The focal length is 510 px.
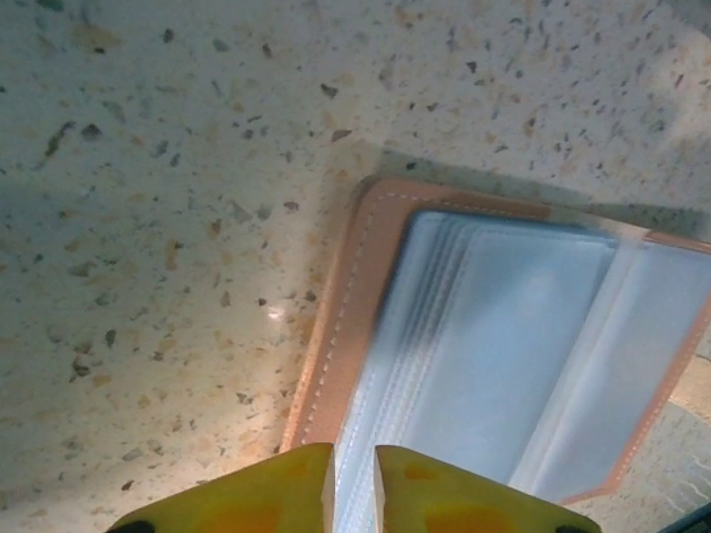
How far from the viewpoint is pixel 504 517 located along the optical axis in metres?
0.065

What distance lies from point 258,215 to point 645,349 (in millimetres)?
140

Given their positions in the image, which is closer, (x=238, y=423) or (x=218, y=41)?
(x=218, y=41)

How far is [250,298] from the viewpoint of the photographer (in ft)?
0.297

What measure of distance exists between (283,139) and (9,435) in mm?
62

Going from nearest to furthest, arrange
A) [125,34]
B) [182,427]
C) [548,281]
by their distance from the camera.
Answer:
1. [125,34]
2. [182,427]
3. [548,281]

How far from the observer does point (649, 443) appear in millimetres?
254

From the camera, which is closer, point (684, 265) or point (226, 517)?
point (226, 517)

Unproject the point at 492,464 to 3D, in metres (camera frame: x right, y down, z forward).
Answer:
(0.037, 0.053, 0.136)

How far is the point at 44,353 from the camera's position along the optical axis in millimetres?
74

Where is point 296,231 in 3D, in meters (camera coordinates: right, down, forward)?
(-0.010, -0.006, 0.090)

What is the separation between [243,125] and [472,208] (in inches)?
1.92

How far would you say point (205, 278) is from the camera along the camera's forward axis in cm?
8.4

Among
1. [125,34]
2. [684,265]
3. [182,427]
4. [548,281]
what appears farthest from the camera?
[684,265]

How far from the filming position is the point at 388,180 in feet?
0.294

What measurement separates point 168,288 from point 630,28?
115 mm

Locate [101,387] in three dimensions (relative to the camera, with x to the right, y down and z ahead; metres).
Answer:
(-0.041, 0.020, 0.082)

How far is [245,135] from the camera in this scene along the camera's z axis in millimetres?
79

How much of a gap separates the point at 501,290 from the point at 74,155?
3.18 inches

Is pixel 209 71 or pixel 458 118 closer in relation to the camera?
pixel 209 71

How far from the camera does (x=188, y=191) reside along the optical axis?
0.253 ft

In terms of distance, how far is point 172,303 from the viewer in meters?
0.083
